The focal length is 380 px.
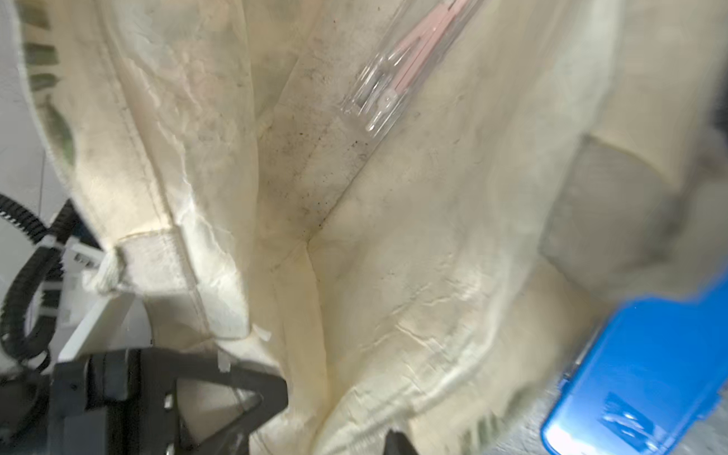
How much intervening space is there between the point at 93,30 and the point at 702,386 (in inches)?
12.35

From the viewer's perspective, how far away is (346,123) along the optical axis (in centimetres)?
34.3

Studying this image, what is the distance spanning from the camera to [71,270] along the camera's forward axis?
7.12 inches

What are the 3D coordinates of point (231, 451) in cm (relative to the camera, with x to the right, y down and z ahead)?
(-3.0, 4.6, 7.9)

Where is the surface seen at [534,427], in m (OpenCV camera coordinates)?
(0.112, 0.124, 0.262)

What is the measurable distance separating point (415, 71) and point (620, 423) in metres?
0.253

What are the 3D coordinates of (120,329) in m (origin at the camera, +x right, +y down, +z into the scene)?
(-0.121, 0.047, 0.173)

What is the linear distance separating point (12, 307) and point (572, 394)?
12.20 inches

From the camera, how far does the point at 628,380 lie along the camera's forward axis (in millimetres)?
221

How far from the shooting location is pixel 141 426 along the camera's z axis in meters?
0.165

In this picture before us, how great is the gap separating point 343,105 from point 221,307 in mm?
217

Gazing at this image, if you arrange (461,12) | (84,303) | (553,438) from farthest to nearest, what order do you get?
1. (461,12)
2. (553,438)
3. (84,303)

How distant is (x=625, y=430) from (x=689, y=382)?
0.039 metres

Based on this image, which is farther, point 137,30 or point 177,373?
point 177,373

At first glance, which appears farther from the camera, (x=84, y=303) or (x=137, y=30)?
(x=84, y=303)

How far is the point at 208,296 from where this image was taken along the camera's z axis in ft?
0.584

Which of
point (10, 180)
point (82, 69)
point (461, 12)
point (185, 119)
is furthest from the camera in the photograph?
point (10, 180)

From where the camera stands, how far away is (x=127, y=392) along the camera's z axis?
15.5 cm

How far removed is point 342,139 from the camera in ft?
1.143

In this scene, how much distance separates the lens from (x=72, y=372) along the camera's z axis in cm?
14.7

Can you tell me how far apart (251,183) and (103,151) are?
0.066 meters

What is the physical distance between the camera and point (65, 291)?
179 mm
